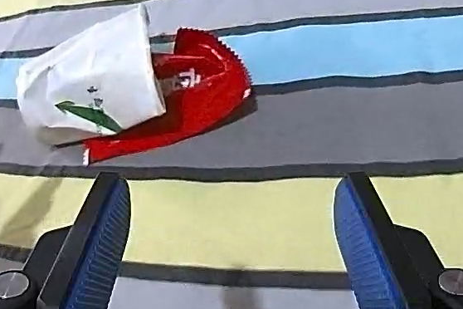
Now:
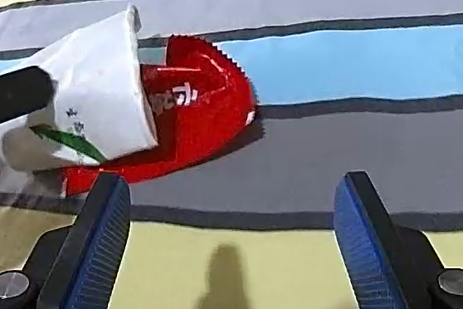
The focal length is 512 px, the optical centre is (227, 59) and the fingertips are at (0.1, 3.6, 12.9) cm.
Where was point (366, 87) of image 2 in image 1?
[341, 68]
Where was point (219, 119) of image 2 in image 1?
[219, 97]
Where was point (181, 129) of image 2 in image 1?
[186, 106]
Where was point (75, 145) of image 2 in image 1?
[95, 119]
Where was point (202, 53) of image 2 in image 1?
[205, 44]
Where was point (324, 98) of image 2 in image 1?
[307, 77]
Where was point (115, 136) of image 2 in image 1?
[130, 108]
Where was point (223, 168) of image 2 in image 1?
[222, 135]
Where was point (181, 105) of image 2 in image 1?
[187, 87]
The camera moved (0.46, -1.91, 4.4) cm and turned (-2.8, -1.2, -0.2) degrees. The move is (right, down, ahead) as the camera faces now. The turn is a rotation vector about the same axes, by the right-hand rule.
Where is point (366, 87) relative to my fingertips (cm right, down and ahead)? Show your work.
Same point in image 1: (341, 68)
Lens distortion: small
With the camera's turn undone = (341, 68) rotated by (2.8, 1.2, 0.2) degrees = (352, 43)
Parallax in y = 43 - 87 = -44 px
Pixels from centre = 43 - 59 = -16 px
Depth = (focal length * move down - pixels from centre * move ahead) / parallax = (512 * (-1.91) - (-16) * 4.4) / (-44) = (-977.92 - (-70.4)) / (-44) = -907.52 / (-44) = 20.6 cm
Right of the camera = (x - centre x) * depth / focal length = (366 - 227) * 20.6 / 512 = 5.6 cm
Down from the camera = (y - centre y) * depth / focal length = (87 - 59) * 20.6 / 512 = 1.1 cm
Offset = (right, down, depth) - fingertips = (5.6, 1.1, 20.6) - (0.1, 3.6, 12.9) = (5.5, -2.5, 7.7) cm
Would the fingertips close on that exact spot? no
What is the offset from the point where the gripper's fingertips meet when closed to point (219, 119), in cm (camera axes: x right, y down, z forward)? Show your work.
Same point in image 1: (219, 97)
Lens distortion: small
With the camera's turn undone = (219, 97) rotated by (2.8, 1.2, 0.2) degrees = (230, 72)
Parallax in y = 72 - 119 = -47 px
Pixels from centre = 72 - 59 = 13 px
Depth = (focal length * move down - pixels from centre * move ahead) / parallax = (512 * (-1.91) - 13 * 4.4) / (-47) = (-977.92 - 57.2) / (-47) = -1035.12 / (-47) = 22.0 cm
Right of the camera = (x - centre x) * depth / focal length = (219 - 227) * 22.0 / 512 = -0.3 cm
Down from the camera = (y - centre y) * depth / focal length = (119 - 59) * 22.0 / 512 = 2.6 cm
Offset = (right, down, depth) - fingertips = (-0.3, 2.6, 22.0) - (0.1, 3.6, 12.9) = (-0.4, -1.0, 9.1) cm
Would the fingertips close on that exact spot? no
